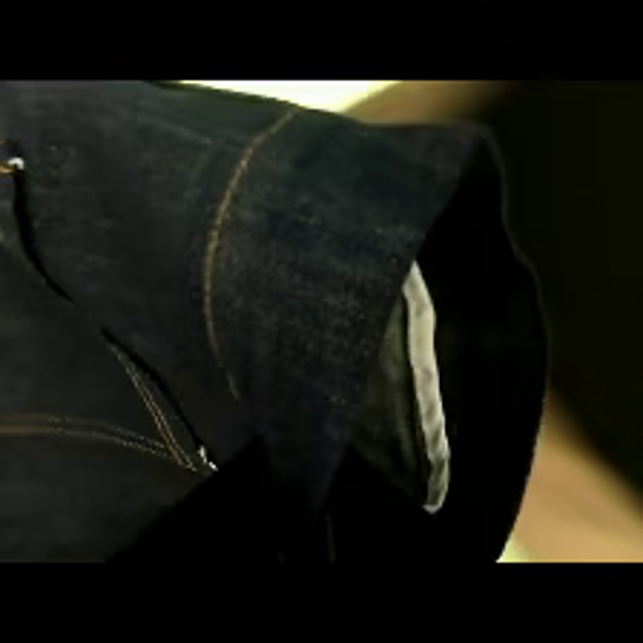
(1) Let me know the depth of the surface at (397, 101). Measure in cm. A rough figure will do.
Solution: Roughly 28 centimetres.
